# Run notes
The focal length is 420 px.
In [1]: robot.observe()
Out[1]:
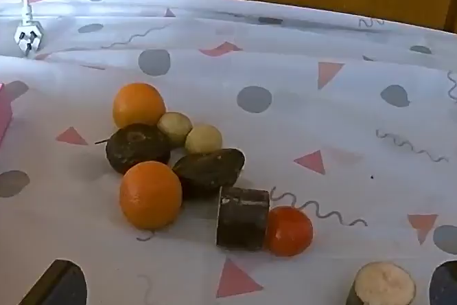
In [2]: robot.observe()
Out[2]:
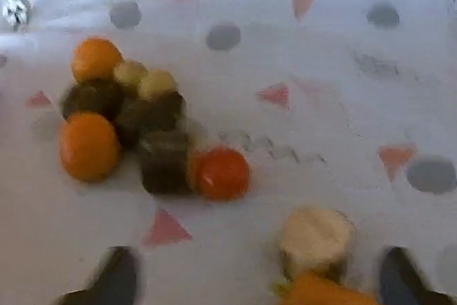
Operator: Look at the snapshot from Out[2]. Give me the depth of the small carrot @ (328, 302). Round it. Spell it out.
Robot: six inches
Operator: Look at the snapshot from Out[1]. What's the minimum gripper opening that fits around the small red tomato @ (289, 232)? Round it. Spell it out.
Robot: one inch
